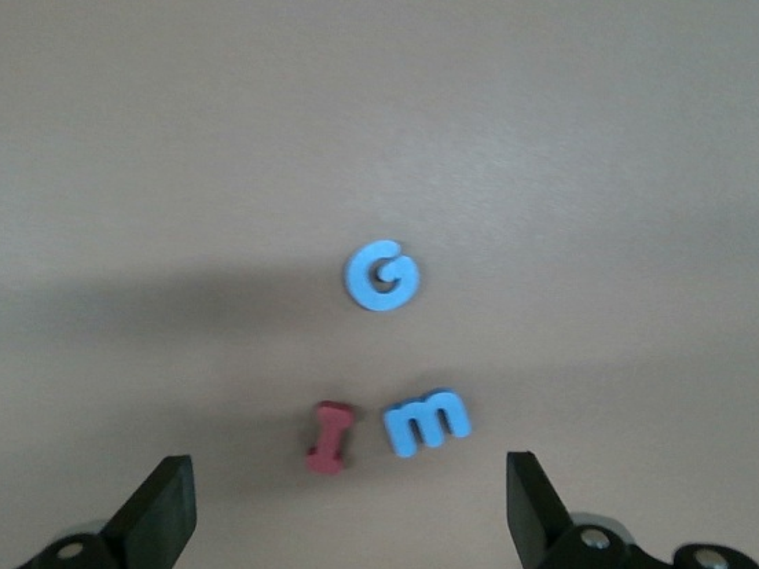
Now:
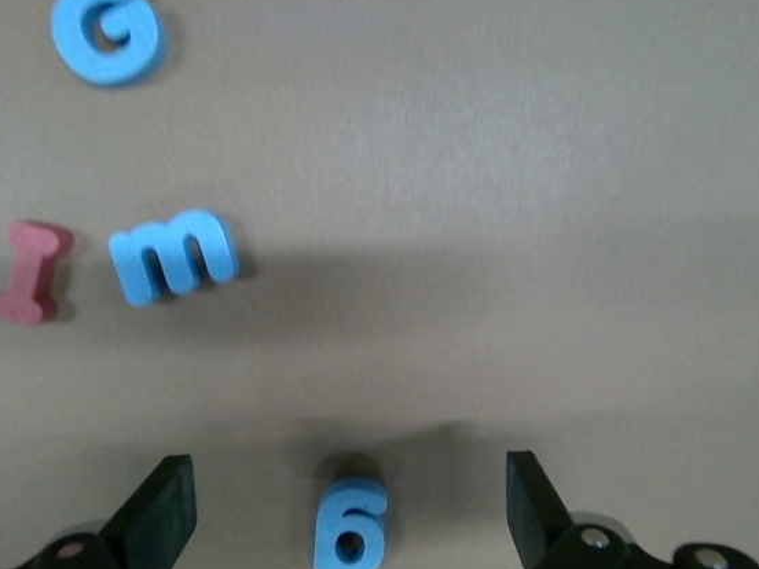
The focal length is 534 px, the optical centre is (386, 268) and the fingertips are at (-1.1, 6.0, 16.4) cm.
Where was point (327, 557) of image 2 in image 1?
out of view
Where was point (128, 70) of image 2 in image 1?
[397, 302]
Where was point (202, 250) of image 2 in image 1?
[448, 418]
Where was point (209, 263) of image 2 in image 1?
[453, 426]
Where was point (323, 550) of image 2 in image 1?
out of view
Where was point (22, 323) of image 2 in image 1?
[325, 472]
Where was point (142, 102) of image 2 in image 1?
[400, 318]
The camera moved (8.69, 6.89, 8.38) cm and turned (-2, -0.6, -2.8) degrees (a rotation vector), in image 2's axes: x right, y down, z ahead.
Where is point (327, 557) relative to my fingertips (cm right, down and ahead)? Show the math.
In image 1: out of view, so can't triangulate
Depth: about 17.3 cm
Right of the camera = (x - centre x) * depth / focal length = (327 - 386) * 17.3 / 534 = -1.9 cm
Down from the camera = (y - centre y) * depth / focal length = (557 - 268) * 17.3 / 534 = 9.4 cm
Offset = (right, down, depth) - fingertips = (-1.9, 9.4, 17.3) - (-1.1, 6.0, 16.4) = (-0.8, 3.4, 0.9) cm
Between the fingers? no
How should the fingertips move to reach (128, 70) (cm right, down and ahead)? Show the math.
In image 1: (397, 302)
Lens distortion: small
Without the rotation = (397, 302) rotated by (2, 0.6, 2.8) degrees = (401, 284)
Shift in x = 401 - 128 = 273 px
Pixels from centre = 401 - 386 = 15 px
Depth = (focal length * move right - pixels from centre * move ahead) / shift = (534 * 8.69 - 15 * 8.38) / 273 = (4640.46 - 125.7) / 273 = 4514.76 / 273 = 16.5 cm
Right of the camera: about -8.1 cm
Down from the camera: about -6.2 cm
Offset = (right, down, depth) - fingertips = (-8.1, -6.2, 16.5) - (-1.1, 6.0, 16.4) = (-7.0, -12.2, 0.1) cm
Between the fingers? no
